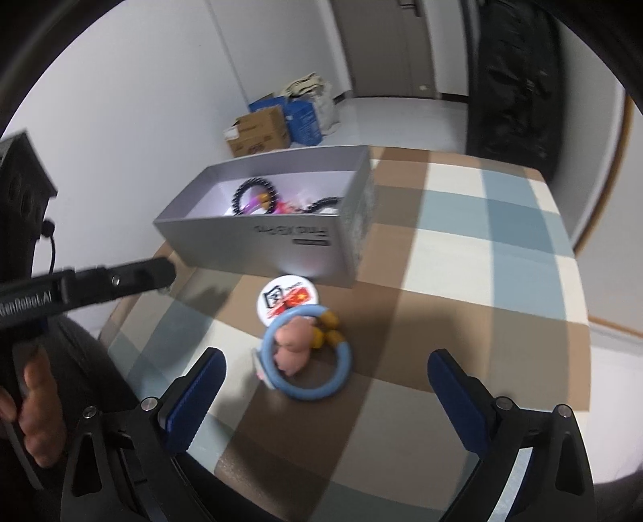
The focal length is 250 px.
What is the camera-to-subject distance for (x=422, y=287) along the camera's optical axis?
15.6 centimetres

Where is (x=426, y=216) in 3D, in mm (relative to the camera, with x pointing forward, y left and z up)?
(197, -85, 54)

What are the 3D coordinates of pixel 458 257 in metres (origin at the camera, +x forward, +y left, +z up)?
(0.164, -0.095, 0.016)

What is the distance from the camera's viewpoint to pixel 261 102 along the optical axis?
1.05 meters

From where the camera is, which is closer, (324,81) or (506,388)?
(506,388)

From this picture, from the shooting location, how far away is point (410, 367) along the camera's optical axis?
4.97 inches

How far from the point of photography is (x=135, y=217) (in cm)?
74.6

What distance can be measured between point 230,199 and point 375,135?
1.33 meters

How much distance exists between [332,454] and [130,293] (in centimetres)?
14.0

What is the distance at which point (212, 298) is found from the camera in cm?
19.2

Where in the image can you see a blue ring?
[308, 353]

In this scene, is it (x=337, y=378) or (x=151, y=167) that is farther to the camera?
(x=151, y=167)

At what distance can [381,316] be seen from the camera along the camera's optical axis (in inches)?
5.93

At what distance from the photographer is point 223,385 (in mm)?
142

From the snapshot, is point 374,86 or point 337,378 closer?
point 337,378

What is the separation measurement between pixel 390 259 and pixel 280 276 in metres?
0.08

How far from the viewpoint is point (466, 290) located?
0.15 metres

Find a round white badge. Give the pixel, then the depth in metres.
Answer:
[287, 301], 0.165 metres

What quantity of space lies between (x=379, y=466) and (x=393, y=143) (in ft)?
4.59
